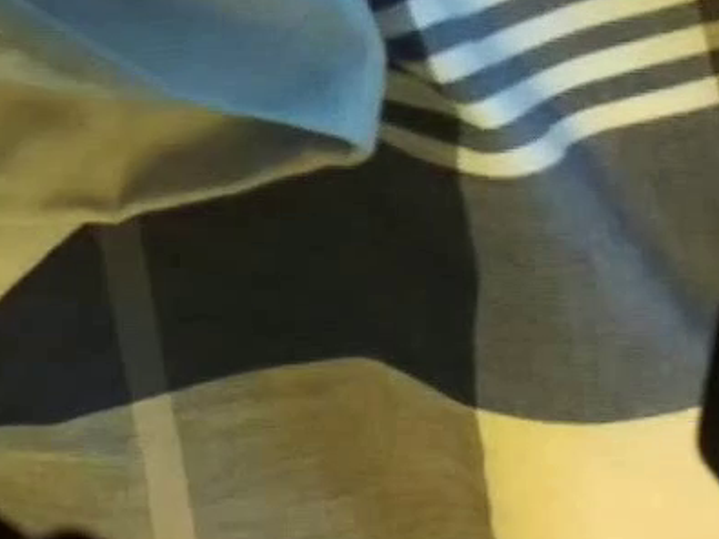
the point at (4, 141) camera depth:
25.4 cm.
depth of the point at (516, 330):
28.8 cm.
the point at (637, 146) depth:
27.8 cm.
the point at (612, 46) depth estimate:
26.8 cm.
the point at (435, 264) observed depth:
28.3 cm.
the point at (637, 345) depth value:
29.1 cm.
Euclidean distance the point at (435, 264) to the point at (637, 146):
4.5 cm.
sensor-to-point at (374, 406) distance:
30.2 cm.
